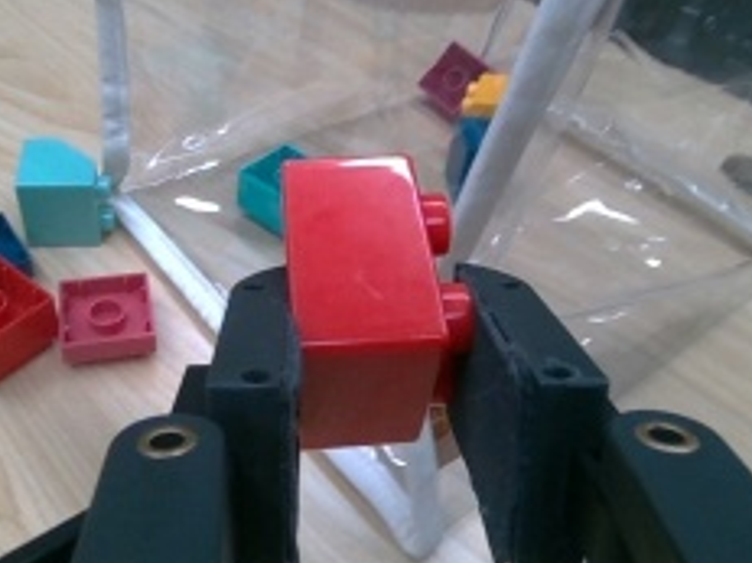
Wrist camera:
- The red brick length? In m, please. A rough figure will do. Reply in plain English.
- At its longest, the red brick measures roughly 0.04 metres.
- Give me the width of the red brick, please. In m, please. A rough figure will do. Reply in plain English.
- The width across the red brick works out to 0.02 metres.
- How far is the red brick from where the picture was taken? In m, please. A rough figure will do. Reply in plain English.
- From the lens, the red brick is about 0.09 metres away.
